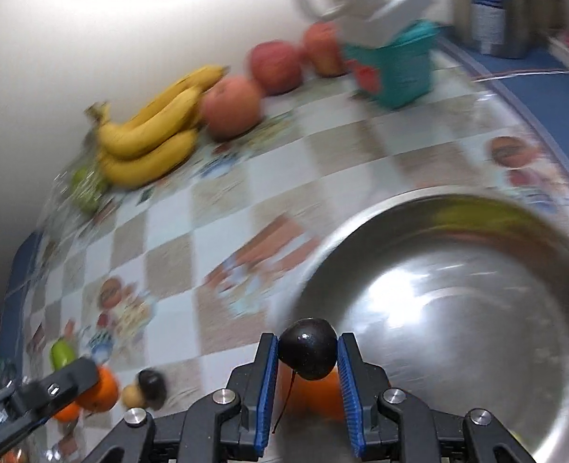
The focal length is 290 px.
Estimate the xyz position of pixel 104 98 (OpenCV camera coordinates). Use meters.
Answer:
(-0.290, -0.222, 0.369)

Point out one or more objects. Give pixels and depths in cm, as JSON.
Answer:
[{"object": "dark cherry", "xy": [307, 348], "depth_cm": 11.2}, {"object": "steel bowl", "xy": [471, 301], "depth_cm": 15.8}]

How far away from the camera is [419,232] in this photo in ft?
0.596

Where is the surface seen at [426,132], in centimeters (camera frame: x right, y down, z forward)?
(12.9, -9.6, 23.6)

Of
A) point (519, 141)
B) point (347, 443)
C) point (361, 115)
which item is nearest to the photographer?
point (347, 443)

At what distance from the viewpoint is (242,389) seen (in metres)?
0.078

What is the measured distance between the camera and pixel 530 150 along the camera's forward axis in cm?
18.7

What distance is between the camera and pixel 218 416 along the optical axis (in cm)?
6.2

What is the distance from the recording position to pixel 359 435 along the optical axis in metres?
0.059

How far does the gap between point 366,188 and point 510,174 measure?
12.8cm

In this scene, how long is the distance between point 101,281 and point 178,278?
0.454 ft

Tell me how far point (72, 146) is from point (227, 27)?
13.61 inches

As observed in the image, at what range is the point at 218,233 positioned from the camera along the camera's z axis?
262 mm

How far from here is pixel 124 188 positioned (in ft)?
1.280

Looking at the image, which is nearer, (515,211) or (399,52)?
(515,211)

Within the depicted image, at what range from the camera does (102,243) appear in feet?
1.102

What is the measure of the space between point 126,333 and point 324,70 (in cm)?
37.2

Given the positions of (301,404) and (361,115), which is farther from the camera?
(361,115)
